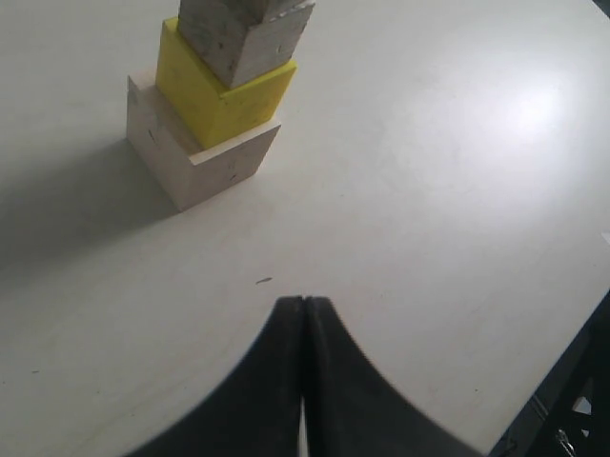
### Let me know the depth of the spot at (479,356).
about 41.5 cm

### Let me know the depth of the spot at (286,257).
about 39.3 cm

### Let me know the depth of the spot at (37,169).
about 35.5 cm

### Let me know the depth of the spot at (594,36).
about 72.5 cm

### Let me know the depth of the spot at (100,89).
about 40.2 cm

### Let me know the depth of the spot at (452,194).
about 48.6 cm

